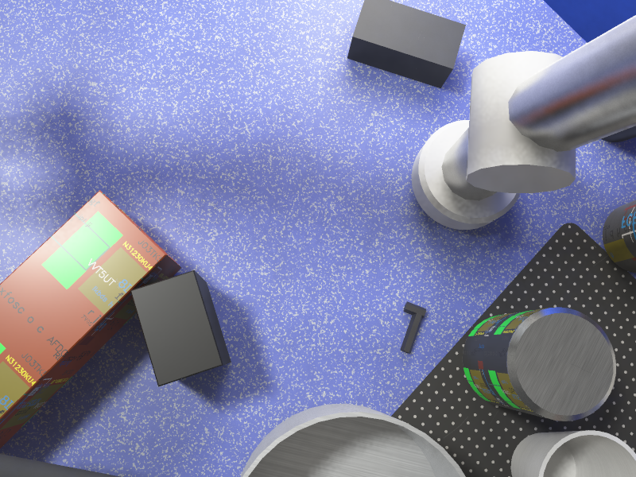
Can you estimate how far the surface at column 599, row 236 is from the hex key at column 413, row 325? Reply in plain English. Best guess: 18.3 cm.
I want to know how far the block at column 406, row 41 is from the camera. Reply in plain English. About 52.8 cm from the camera.
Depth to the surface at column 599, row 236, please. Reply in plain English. Around 55.3 cm.
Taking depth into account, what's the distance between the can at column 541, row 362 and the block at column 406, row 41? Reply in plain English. The distance is about 27.6 cm.
